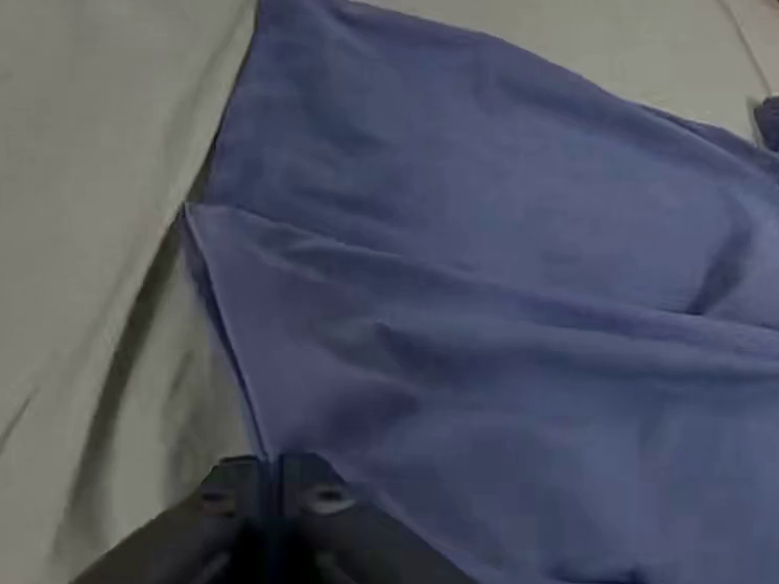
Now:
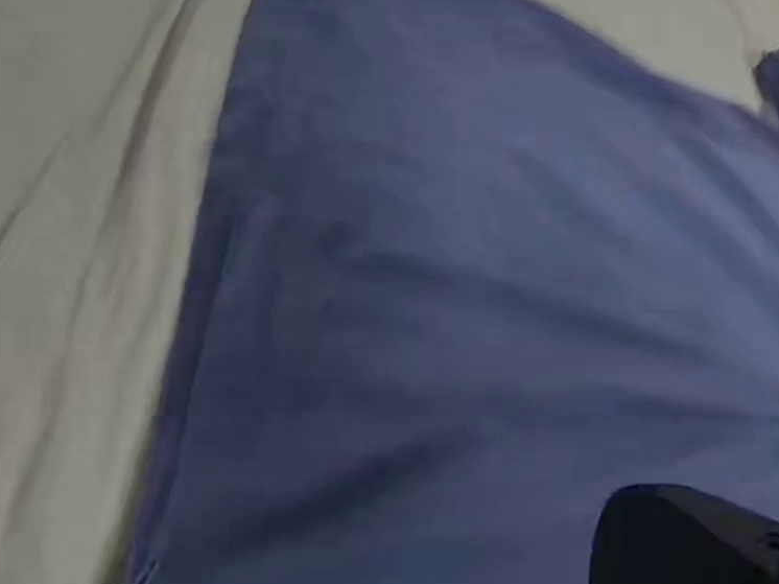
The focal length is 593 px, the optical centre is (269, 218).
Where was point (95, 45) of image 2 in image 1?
[65, 273]
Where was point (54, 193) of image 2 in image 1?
[7, 480]
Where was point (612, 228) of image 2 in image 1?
[657, 480]
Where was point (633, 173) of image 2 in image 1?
[686, 402]
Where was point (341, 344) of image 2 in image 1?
out of view
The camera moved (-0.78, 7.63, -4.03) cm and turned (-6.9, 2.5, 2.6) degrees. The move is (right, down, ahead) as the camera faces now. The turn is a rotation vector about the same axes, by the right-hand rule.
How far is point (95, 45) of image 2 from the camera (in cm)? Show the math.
In image 1: (65, 273)
Lens distortion: too large to triangulate
Depth: about 25.2 cm
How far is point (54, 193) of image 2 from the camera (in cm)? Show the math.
In image 1: (7, 480)
Lens distortion: too large to triangulate
Depth: about 21.2 cm
